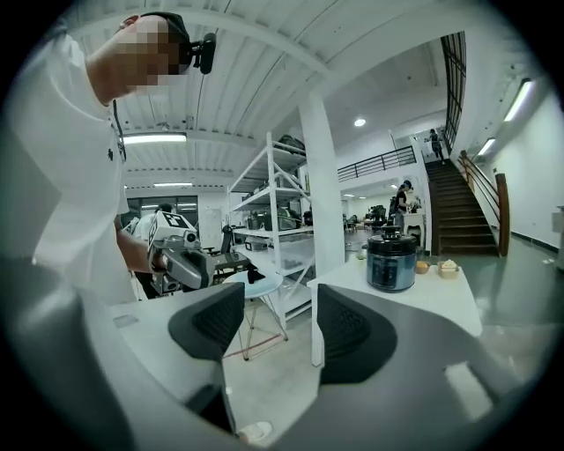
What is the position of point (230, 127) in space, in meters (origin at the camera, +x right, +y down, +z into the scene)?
(-0.945, -1.758, 2.083)

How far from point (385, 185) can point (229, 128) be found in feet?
23.681

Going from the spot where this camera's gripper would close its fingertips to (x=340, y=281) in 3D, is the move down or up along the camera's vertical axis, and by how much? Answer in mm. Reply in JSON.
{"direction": "down", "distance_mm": 284}

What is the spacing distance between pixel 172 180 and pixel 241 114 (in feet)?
12.095

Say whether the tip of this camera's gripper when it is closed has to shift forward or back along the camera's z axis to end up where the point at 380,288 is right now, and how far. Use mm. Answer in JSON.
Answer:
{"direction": "forward", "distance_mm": 384}

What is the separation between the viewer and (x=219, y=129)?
2075 millimetres

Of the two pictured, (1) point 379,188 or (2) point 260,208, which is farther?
(1) point 379,188

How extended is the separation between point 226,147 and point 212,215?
3.279 m

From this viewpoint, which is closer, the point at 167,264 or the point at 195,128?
the point at 167,264

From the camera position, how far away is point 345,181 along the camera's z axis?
6908 millimetres

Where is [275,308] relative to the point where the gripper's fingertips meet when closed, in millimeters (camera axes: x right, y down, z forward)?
(-64, 981, 1312)

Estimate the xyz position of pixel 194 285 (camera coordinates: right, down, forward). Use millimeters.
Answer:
(-127, 93, 163)

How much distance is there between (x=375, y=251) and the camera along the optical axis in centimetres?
52.2

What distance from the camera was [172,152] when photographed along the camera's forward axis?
2447 millimetres

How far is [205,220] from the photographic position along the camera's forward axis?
508.0cm

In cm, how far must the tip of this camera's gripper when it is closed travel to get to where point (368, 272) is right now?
66.6

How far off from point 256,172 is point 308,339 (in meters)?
2.135

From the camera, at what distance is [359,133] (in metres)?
5.493

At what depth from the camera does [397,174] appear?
4579mm

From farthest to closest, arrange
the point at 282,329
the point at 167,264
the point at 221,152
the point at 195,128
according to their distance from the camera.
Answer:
the point at 221,152 → the point at 195,128 → the point at 282,329 → the point at 167,264

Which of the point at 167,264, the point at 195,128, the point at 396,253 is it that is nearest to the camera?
the point at 167,264

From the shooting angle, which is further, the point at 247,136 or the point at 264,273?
the point at 247,136

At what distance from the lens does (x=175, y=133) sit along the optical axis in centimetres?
149.9

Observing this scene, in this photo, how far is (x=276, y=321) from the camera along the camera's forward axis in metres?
1.348

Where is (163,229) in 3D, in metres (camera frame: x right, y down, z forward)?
(-0.221, 0.014, 0.202)

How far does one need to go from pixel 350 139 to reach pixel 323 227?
718.6 centimetres

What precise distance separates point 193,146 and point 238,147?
1.042 meters
